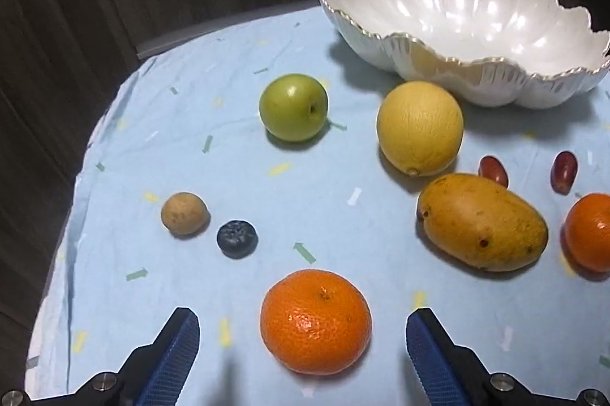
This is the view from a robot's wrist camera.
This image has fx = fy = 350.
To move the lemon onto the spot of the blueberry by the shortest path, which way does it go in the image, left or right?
left
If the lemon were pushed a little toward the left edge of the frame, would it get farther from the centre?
no
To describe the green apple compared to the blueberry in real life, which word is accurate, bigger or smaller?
bigger
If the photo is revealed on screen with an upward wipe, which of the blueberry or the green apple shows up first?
the blueberry
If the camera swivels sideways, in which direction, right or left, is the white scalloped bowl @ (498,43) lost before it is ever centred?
left
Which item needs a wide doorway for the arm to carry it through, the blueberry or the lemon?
the lemon
